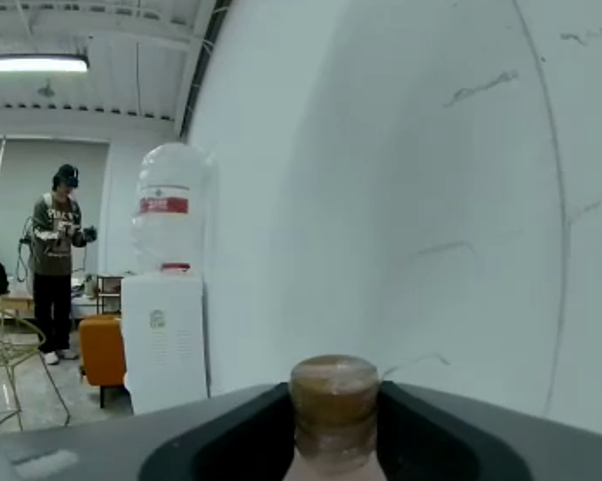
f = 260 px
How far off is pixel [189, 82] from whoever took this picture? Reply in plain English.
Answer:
Pixel [189, 82] sits 2322 millimetres from the camera.
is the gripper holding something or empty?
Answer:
The gripper is holding a brownish cylindrical object with a clear, shiny top.
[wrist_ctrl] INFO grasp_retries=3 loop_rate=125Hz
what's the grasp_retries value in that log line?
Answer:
The grasp_retries value is 3.
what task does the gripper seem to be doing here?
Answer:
It seems to be gripping a small cylindrical object, maybe to pick it up or move it.
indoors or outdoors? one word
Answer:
Indoors
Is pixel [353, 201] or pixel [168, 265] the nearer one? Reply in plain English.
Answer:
Comparing how far pixel [353, 201] and pixel [168, 265] are from the camera, the nearer is pixel [353, 201].
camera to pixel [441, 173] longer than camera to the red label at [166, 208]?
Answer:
no
